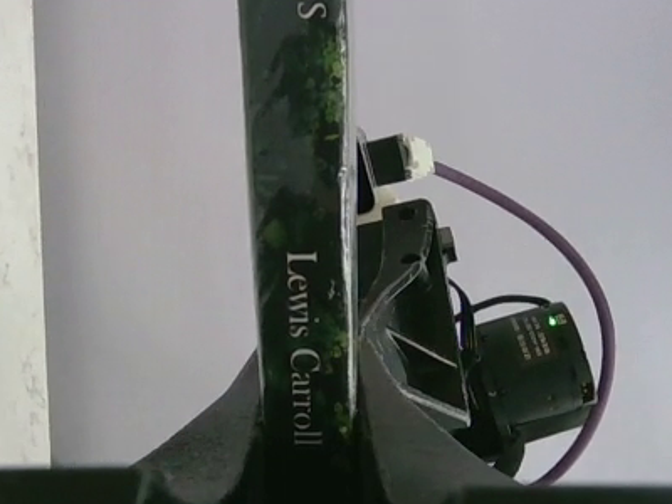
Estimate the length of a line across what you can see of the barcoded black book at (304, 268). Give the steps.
Physical size ≈ 1.3 cm
Opposite edges: (256, 270), (353, 267)
Size in the image = √((353 − 256)² + (270 − 267)²) = 97 px
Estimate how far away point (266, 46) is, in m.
0.083
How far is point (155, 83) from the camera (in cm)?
83.4
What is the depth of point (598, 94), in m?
0.836
